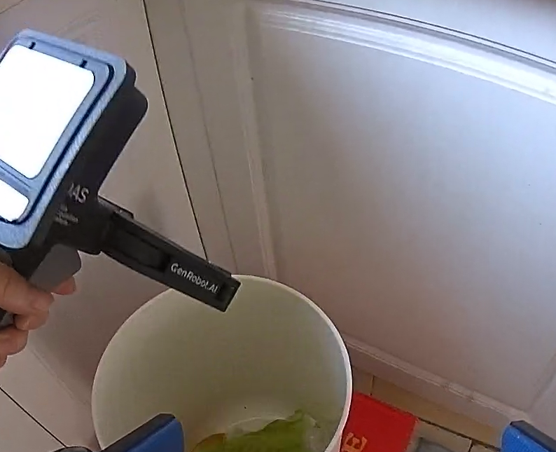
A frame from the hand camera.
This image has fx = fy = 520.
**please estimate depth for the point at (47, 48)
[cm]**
It's about 20.2cm away.

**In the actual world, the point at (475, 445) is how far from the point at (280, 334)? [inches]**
It's about 19.7in.

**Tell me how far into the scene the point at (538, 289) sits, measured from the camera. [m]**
Roughly 0.512m.

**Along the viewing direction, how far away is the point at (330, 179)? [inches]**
Its depth is about 23.0in.

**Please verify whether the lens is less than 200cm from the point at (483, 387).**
yes

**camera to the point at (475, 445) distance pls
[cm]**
Depth: 80.8cm.

